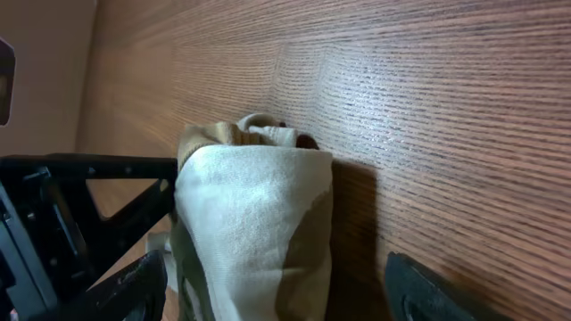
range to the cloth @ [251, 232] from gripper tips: 0.021 m
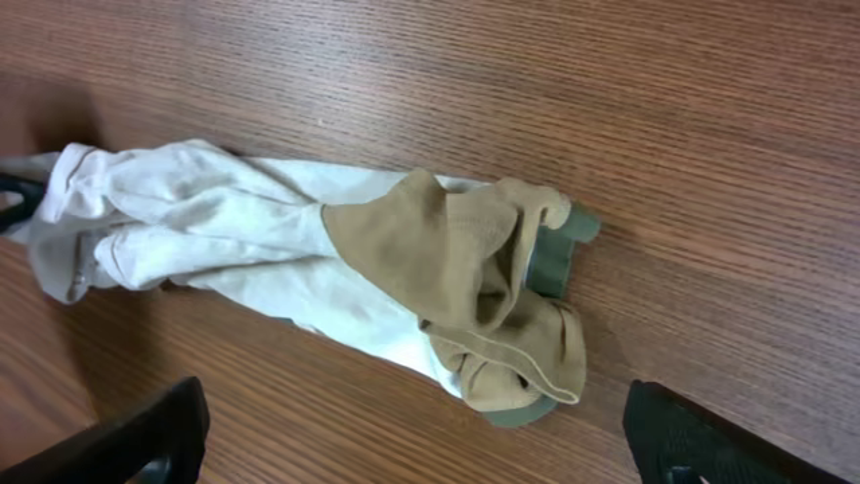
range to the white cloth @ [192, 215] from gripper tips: 0.194 m
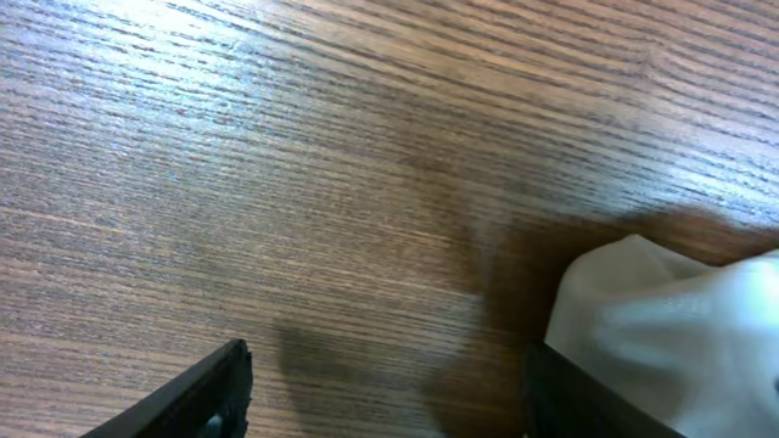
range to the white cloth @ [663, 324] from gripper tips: 0.083 m
